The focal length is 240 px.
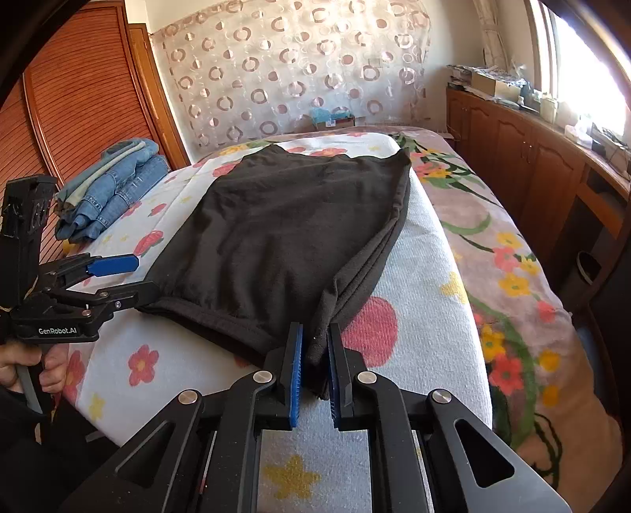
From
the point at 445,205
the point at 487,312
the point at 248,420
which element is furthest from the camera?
the point at 445,205

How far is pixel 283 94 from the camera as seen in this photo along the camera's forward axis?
1.771m

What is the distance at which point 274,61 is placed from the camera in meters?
1.544

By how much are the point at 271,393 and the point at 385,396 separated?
0.120 feet

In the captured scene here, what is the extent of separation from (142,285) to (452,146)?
2241 mm

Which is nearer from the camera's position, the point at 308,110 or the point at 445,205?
the point at 445,205

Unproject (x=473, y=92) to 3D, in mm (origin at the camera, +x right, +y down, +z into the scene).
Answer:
(1157, -1295, 1192)

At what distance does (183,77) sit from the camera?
1.607 metres

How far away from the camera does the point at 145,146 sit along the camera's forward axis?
42.3 cm

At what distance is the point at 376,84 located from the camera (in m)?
1.624

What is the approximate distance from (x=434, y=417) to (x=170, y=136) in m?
2.639

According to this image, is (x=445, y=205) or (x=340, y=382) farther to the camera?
(x=445, y=205)

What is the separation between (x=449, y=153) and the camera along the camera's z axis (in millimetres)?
1049

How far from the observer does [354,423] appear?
0.068 metres

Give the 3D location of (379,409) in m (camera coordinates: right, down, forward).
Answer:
(0.020, 0.039, 0.065)

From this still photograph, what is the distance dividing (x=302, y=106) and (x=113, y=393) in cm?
228.5

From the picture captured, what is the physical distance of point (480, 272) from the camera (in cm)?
49.7
